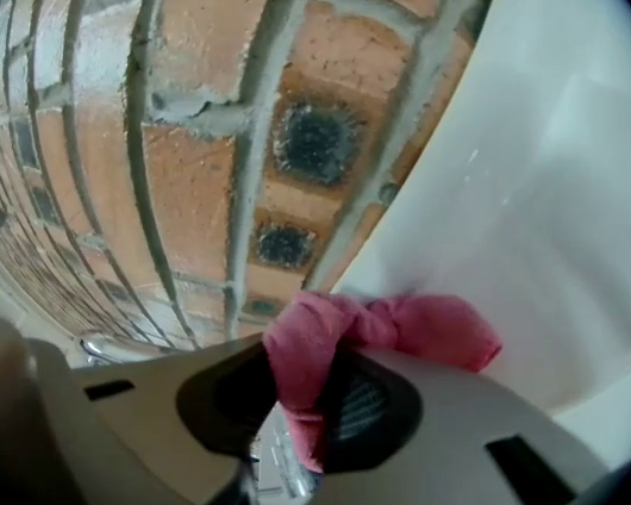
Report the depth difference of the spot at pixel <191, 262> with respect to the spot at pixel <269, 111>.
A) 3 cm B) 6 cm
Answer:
B)
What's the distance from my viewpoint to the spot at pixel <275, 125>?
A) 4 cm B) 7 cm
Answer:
B)
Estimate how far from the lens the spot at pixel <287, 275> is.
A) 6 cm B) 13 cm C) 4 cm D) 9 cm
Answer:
B)
